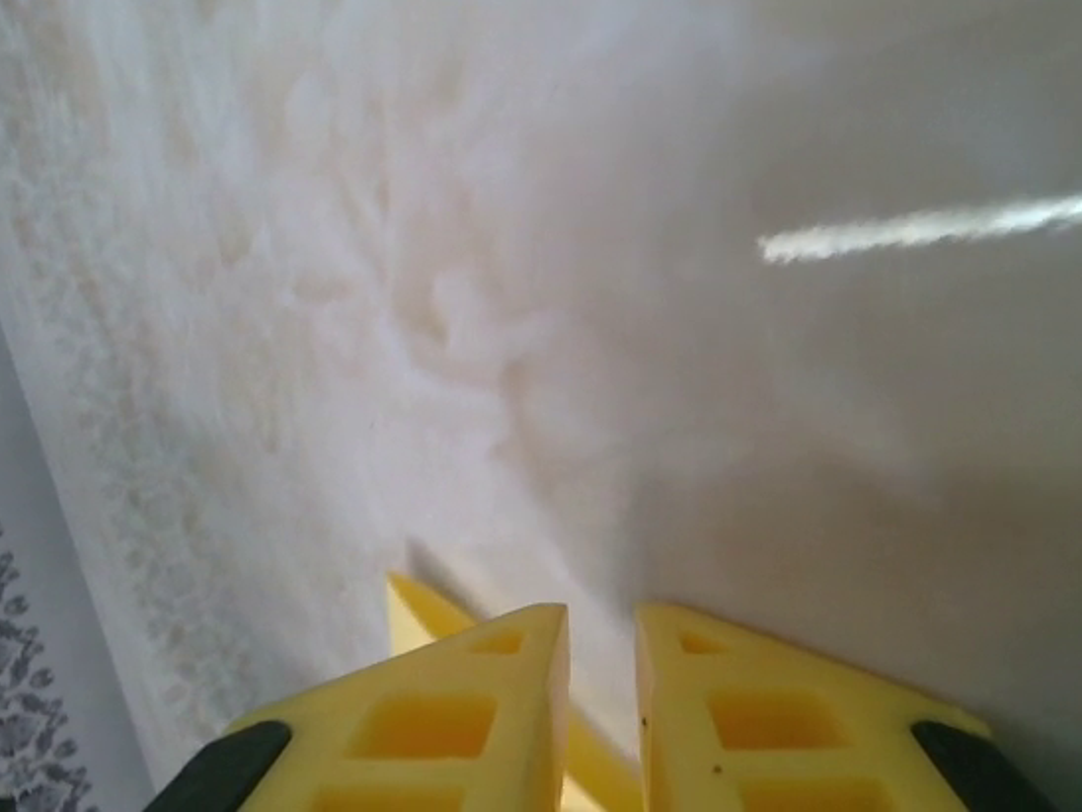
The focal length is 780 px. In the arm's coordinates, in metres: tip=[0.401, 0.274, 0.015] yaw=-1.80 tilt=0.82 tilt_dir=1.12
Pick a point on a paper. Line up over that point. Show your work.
Paper: at (419, 615)
Going straight down, the gripper lands at: (634, 621)
Offset right in the image ≈ -0.045 m
Offset up in the image ≈ -0.021 m
Image right, in the arm's axes = (cos(yaw), sin(yaw)) = (cos(-1.80), sin(-1.80)) = (-0.227, -0.974)
Image up, in the arm's axes = (-sin(yaw), cos(yaw)) = (0.974, -0.227)
Move = offset right × image right + offset up × image up = -0.045 × (-0.227, -0.974) + (-0.021) × (0.974, -0.227) = (-0.010, 0.049) m
Target = tip + move = (0.401, 0.274) + (-0.010, 0.049) = (0.391, 0.323) m
Distance to move = √((-0.010)² + 0.049²) = 0.050 m
Already lined up (within 0.02 m)? 0.050 ≥ 0.02, so no
